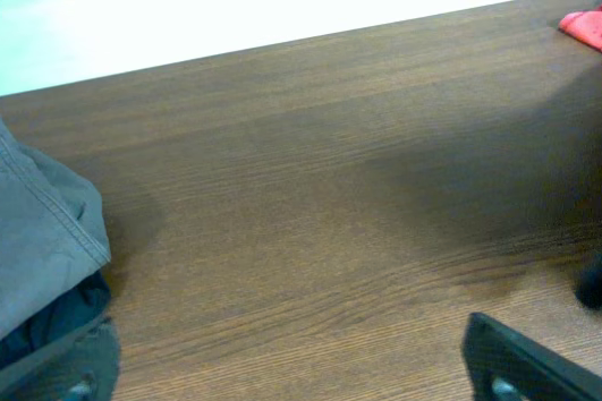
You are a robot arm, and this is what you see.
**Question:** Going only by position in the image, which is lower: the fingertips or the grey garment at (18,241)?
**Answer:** The fingertips

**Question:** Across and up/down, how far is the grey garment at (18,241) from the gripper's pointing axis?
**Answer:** Left 8.9 in, then down 3.4 in

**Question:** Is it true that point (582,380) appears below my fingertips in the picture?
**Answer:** Yes

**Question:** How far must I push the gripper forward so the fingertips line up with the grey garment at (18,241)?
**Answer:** Roughly 7.3 in

